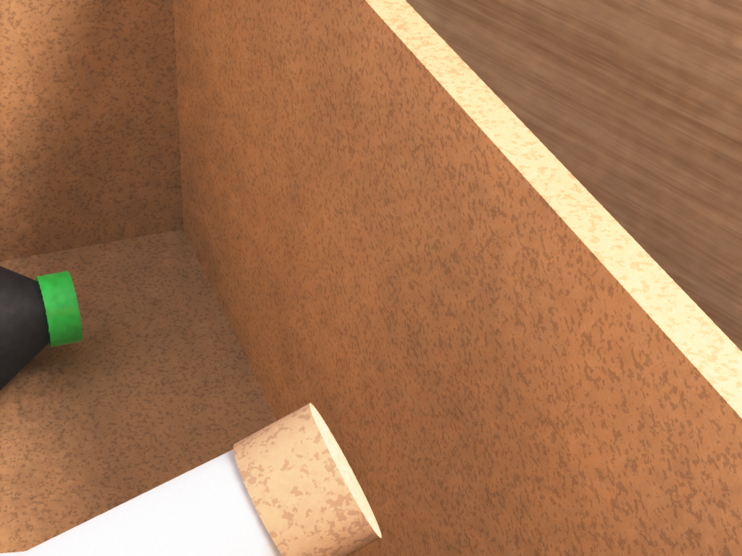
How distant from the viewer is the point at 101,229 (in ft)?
1.970

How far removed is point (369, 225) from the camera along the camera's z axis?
0.363m

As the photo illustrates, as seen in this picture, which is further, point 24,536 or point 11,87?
point 11,87

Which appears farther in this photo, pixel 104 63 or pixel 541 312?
pixel 104 63

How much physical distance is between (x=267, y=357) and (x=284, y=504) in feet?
0.908

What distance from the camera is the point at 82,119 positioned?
562 millimetres

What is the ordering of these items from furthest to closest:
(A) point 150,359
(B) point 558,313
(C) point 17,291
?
(A) point 150,359 → (C) point 17,291 → (B) point 558,313

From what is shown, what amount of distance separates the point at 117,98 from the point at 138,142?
26mm

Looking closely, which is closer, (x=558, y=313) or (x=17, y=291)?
(x=558, y=313)

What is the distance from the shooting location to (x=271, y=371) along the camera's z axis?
0.506 m

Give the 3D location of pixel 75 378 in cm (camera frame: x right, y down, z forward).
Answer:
(-12.5, 4.3, 52.7)

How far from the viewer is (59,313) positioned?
0.504m

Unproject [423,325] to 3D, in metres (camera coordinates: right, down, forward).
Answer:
(0.014, 0.013, 0.337)

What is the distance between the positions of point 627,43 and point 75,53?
0.238 meters

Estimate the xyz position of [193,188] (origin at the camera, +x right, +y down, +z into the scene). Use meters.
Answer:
(-0.082, -0.042, 0.579)

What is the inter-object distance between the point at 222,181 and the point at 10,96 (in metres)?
0.104

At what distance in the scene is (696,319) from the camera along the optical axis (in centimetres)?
23.0

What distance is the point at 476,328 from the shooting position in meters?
0.305

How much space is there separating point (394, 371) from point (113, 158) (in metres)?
0.262

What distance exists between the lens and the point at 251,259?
0.501m

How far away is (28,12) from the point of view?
20.61 inches

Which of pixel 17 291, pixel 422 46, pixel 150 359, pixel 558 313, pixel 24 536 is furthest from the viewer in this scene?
pixel 150 359

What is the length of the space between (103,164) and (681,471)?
40.5cm
